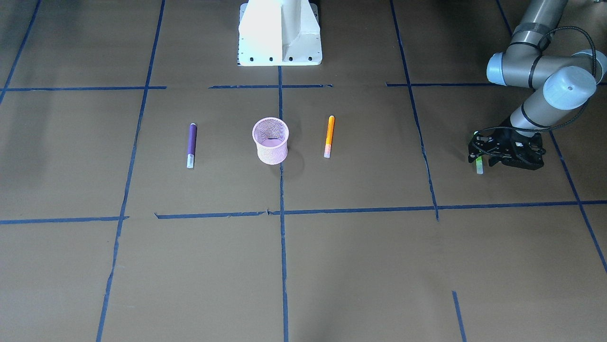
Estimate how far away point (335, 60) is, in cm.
105.3
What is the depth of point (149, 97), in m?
0.960
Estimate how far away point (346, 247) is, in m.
0.808
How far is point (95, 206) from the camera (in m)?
0.818
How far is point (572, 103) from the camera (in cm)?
62.3
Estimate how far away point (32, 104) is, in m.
0.929
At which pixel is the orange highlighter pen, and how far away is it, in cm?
(331, 121), 94.5 cm
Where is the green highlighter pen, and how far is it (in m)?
(479, 162), 0.916 m
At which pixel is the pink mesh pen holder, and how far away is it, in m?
(270, 134), 0.911 m
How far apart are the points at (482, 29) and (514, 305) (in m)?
0.897
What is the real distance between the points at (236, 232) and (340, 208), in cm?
26.9
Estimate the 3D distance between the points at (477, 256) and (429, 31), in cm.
75.9
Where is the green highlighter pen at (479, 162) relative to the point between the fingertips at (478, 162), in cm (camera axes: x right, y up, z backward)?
0.6, 0.0, -0.6
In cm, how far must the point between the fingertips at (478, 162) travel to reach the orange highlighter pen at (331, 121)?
42.6
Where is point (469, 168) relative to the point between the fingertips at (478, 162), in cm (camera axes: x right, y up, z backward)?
-2.3, -1.7, -0.3
